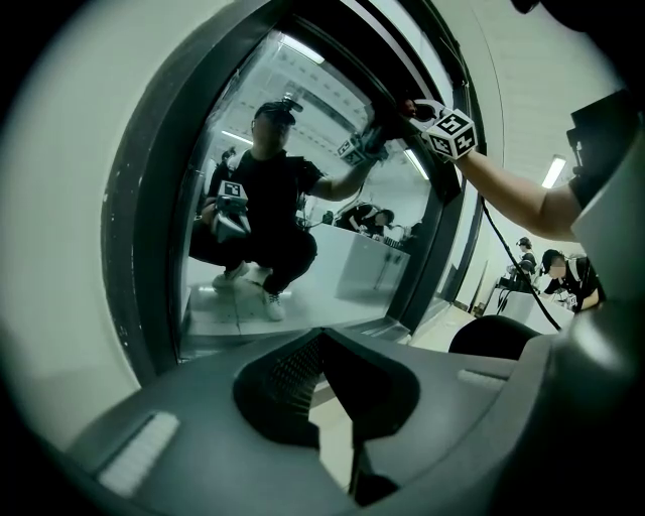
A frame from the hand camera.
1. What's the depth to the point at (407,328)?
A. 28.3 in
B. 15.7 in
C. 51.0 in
A
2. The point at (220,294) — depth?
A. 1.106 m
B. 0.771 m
B
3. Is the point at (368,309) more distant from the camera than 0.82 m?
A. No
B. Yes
B
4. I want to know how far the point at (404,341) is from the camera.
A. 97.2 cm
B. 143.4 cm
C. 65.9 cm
C
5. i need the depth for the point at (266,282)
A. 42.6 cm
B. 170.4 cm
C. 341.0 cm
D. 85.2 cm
D
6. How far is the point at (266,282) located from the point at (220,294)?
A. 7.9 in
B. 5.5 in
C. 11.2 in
C
